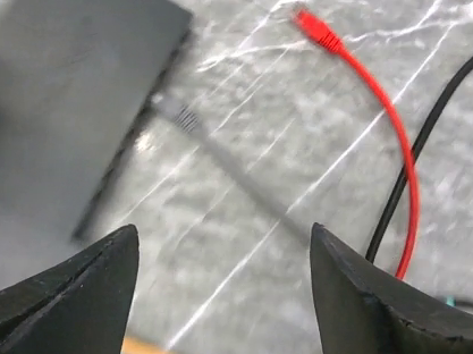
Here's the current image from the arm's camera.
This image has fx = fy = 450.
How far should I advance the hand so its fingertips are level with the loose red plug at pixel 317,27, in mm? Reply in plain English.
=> Along where the gripper points, the separation between its tips and the loose red plug at pixel 317,27 is 194 mm.
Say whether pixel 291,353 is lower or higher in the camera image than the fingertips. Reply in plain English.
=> In the camera image, pixel 291,353 appears lower than the fingertips.
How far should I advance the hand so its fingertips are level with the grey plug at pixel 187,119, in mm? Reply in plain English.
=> Along where the gripper points, the separation between its tips and the grey plug at pixel 187,119 is 142 mm.
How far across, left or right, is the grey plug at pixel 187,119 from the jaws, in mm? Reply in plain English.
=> Taken left-right from the claw, the grey plug at pixel 187,119 is located 29 mm left.
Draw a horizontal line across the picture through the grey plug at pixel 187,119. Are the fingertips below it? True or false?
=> True.
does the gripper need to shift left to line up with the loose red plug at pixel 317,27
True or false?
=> False.
